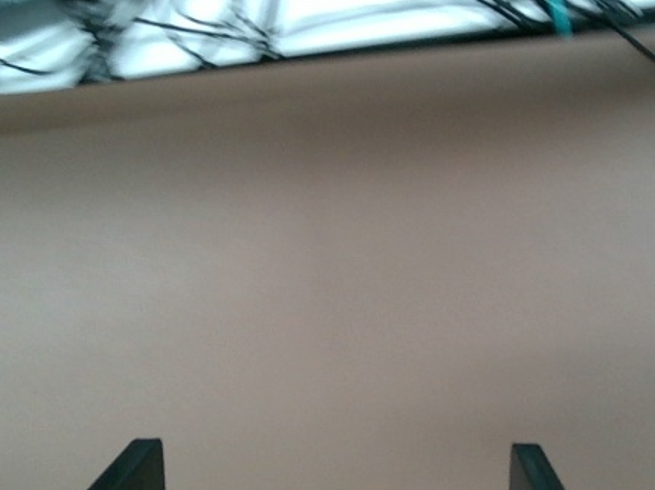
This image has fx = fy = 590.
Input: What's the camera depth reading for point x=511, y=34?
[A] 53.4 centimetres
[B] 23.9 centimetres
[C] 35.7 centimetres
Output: [A]
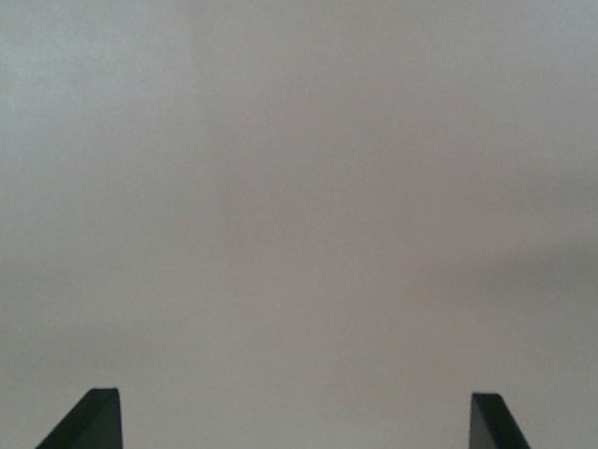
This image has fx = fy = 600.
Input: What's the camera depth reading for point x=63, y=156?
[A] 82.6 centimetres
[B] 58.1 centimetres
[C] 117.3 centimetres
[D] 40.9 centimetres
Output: [B]
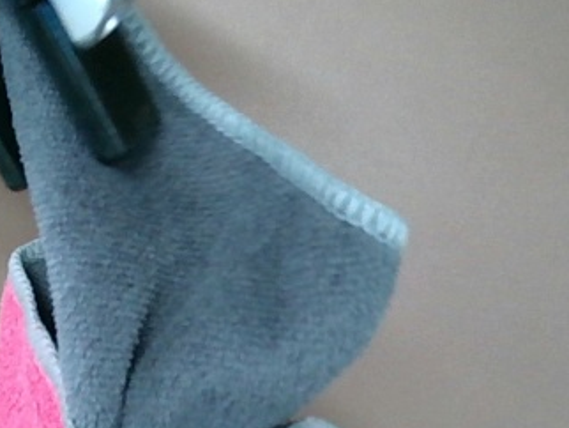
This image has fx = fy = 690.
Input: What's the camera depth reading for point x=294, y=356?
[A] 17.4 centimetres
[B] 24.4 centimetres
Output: [A]
